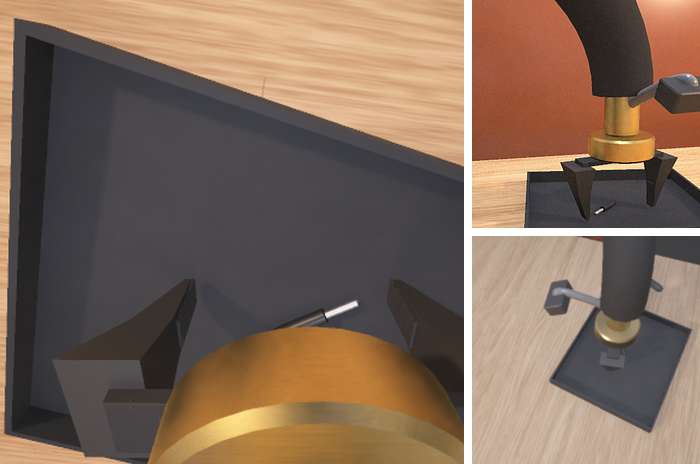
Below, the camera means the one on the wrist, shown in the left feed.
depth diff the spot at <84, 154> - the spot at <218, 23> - 2.5 cm.
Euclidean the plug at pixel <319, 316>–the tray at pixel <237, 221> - 6.3 cm.
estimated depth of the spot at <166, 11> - 13.9 cm.
